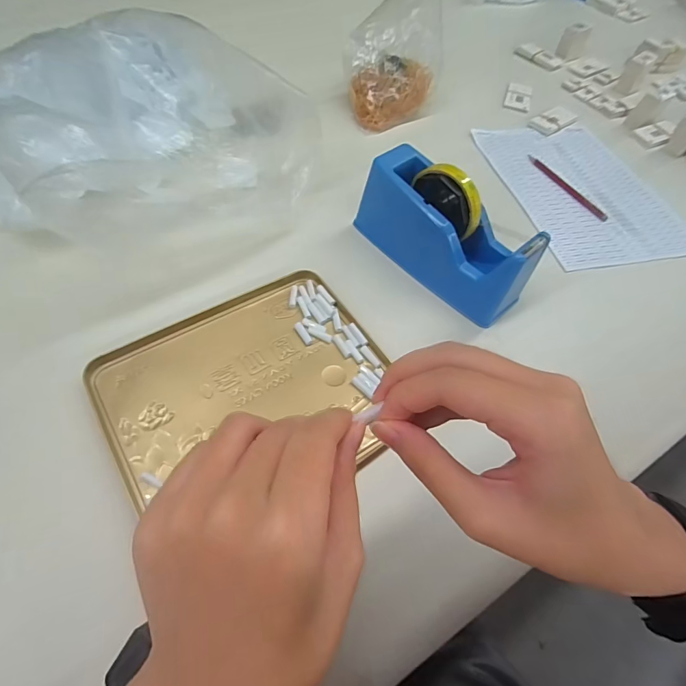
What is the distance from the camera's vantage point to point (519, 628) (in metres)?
1.120

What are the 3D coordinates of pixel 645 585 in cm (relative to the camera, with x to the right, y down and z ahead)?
(12.1, 9.8, 17.5)

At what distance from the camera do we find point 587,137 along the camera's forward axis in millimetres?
687

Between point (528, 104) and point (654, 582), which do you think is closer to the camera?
point (654, 582)

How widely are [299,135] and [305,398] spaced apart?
0.318 m

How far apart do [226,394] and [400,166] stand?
299 millimetres

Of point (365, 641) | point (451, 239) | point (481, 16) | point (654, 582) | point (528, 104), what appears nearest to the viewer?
point (654, 582)

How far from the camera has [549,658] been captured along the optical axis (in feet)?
3.536

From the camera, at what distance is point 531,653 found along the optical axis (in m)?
1.094

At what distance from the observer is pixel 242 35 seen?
0.803m

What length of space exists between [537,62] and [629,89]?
17.7cm

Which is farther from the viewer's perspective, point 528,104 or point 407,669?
point 528,104

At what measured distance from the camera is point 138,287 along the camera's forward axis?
0.465 m

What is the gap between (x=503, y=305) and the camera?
0.435 metres

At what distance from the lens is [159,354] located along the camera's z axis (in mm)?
387

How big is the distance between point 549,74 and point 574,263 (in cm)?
50.7

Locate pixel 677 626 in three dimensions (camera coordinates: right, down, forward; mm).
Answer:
(151, 129, 198)

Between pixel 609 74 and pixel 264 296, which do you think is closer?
pixel 264 296

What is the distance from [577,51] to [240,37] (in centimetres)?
66.3

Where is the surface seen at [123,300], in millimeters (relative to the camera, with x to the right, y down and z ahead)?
(-252, -48, 457)

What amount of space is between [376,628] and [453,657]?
24.9 cm

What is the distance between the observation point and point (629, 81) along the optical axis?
31.62 inches

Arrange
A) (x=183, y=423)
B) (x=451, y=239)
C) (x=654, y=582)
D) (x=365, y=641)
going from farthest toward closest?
(x=451, y=239) → (x=183, y=423) → (x=365, y=641) → (x=654, y=582)
